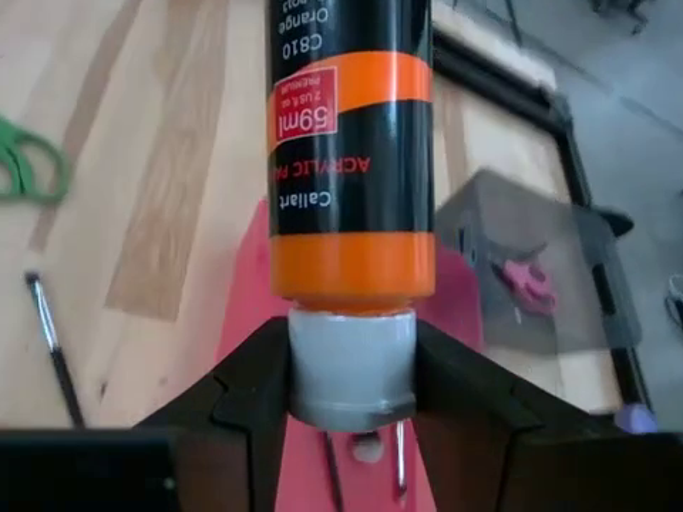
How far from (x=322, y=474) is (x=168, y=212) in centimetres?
21.4

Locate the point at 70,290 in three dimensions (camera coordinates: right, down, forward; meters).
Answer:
(-0.169, 0.022, 0.274)

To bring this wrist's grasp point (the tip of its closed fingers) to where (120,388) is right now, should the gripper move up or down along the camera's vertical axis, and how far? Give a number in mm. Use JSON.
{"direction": "down", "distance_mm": 61}

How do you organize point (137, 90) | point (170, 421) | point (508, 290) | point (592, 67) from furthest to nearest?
1. point (592, 67)
2. point (508, 290)
3. point (137, 90)
4. point (170, 421)

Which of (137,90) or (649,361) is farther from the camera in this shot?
(649,361)

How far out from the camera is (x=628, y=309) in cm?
46.5

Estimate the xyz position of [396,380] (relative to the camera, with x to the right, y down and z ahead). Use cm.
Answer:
(1.0, 2.3, 8.8)

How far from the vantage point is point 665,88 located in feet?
13.631

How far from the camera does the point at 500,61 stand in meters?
0.695

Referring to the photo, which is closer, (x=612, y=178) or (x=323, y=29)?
(x=323, y=29)

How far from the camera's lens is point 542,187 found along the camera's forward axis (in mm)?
636

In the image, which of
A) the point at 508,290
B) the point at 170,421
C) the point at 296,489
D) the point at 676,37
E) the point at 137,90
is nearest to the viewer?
the point at 170,421

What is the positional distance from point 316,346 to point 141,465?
5.4cm

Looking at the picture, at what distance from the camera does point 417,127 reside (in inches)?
3.49

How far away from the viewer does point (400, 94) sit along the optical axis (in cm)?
8.6

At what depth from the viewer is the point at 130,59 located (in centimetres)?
37.0

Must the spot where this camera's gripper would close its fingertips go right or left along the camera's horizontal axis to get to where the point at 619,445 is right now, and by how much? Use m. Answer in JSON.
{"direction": "right", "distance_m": 0.023}

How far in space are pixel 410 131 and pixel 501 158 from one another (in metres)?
0.566

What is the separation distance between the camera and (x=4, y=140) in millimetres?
284

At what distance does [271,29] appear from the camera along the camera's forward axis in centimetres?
9.1

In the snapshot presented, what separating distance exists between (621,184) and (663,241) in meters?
0.422

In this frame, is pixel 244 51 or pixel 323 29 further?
pixel 244 51

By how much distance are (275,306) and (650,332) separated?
265.8 centimetres

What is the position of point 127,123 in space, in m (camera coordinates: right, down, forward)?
(-0.165, -0.102, 0.344)

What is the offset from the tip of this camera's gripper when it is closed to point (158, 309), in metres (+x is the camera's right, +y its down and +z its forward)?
(-0.124, 0.017, 0.189)

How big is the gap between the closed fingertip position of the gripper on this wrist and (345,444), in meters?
0.247

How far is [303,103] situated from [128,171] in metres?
0.287
